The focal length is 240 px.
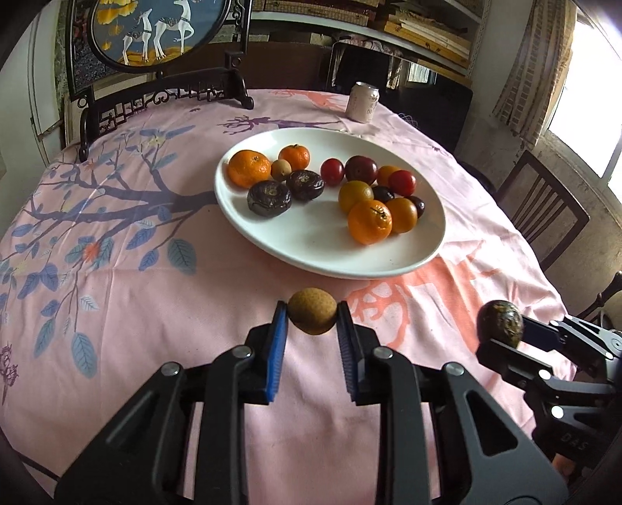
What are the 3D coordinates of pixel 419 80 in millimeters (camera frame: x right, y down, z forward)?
(609, -929, 1001)

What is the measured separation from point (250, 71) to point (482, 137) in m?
1.45

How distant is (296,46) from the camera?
84.6 cm

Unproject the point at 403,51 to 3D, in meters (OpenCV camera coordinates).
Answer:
(0.560, -1.178, 1.004)

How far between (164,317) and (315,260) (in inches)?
5.17

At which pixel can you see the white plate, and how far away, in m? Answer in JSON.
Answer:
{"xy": [311, 248], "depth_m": 0.209}

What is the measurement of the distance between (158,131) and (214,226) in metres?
0.29

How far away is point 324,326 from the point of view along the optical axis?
0.12 m

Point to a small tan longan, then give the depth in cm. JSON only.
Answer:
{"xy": [312, 315], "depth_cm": 11.4}

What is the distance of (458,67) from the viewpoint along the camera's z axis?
1002 mm

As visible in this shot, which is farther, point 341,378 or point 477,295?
point 477,295

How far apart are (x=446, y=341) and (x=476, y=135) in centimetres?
164.3

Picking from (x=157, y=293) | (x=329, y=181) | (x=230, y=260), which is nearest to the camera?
(x=157, y=293)

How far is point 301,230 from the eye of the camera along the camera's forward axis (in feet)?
0.73

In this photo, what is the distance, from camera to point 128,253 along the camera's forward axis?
177 mm

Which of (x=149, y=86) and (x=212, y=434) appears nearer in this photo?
(x=212, y=434)

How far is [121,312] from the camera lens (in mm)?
141

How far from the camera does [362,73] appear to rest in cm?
95.0

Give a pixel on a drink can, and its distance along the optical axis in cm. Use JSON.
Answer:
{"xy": [363, 101], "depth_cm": 44.7}

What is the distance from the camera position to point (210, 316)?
0.16m
